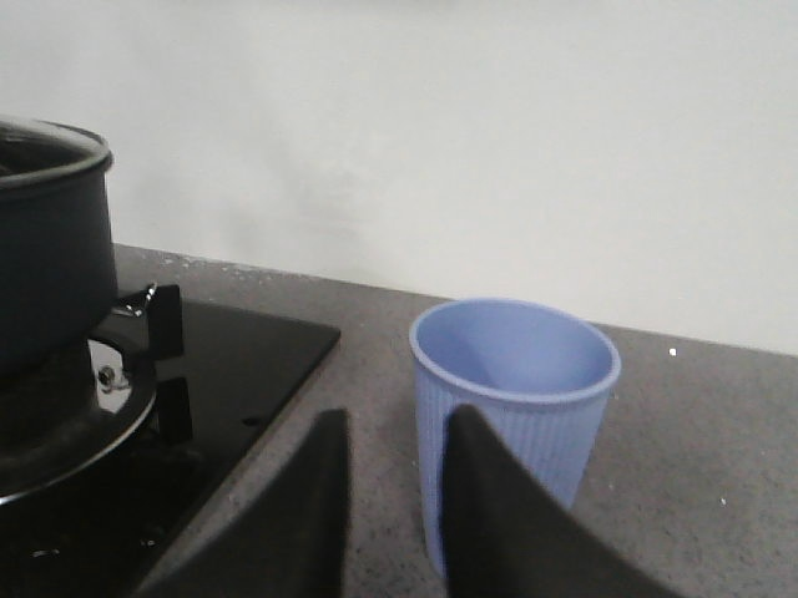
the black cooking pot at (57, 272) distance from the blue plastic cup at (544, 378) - 23 cm
